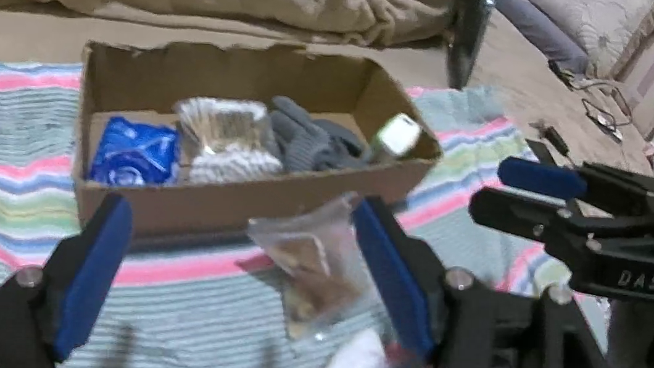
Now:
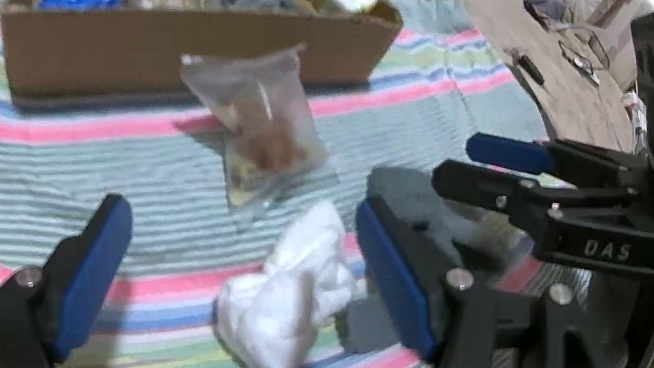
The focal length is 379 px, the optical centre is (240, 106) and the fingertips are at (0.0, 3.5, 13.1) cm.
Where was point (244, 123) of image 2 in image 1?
[302, 272]
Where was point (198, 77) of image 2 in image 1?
[263, 234]
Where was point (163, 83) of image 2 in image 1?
[225, 224]
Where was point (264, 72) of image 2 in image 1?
[319, 224]
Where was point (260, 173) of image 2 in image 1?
[315, 313]
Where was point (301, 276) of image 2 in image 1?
out of view
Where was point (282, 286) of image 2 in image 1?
out of view
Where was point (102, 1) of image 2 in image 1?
[162, 143]
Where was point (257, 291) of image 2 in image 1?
out of view
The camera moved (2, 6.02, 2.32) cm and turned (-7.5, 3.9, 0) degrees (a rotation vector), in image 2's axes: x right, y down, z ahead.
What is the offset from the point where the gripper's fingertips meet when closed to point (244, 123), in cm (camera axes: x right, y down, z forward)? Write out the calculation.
Same point in image 1: (302, 272)
Lens distortion: too large to triangulate
Estimated depth ≈ 19.2 cm
Right of the camera = (x − centre x) × depth / focal length = (244 − 240) × 19.2 / 379 = 0.2 cm
Down from the camera = (y − centre y) × depth / focal length = (123 − 106) × 19.2 / 379 = 0.9 cm
From the fingertips = (right, down, depth) − fingertips = (0.2, 0.9, 19.2) − (0.0, 3.5, 13.1) = (0.2, -2.6, 6.1) cm
Between the fingers? no
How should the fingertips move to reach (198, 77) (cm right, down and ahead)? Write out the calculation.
Same point in image 1: (263, 234)
Lens distortion: small
With the camera's turn undone = (263, 234) rotated by (7.5, -3.9, 0) degrees = (237, 181)
Disparity in y = 181 − 77 = 104 px
Pixels from centre = 181 − 106 = 75 px
Depth = (focal length × move down − pixels from centre × move ahead) / disparity = (379 × 6.02 − 75 × 2.32) / 104 = (2281.58 − 174) / 104 = 2107.58 / 104 = 20.3 cm
Right of the camera = (x − centre x) × depth / focal length = (198 − 240) × 20.3 / 379 = -2.2 cm
Down from the camera = (y − centre y) × depth / focal length = (77 − 106) × 20.3 / 379 = -1.6 cm
From the fingertips = (right, down, depth) − fingertips = (-2.2, -1.6, 20.3) − (0.0, 3.5, 13.1) = (-2.2, -5.1, 7.2) cm
Between the fingers? no
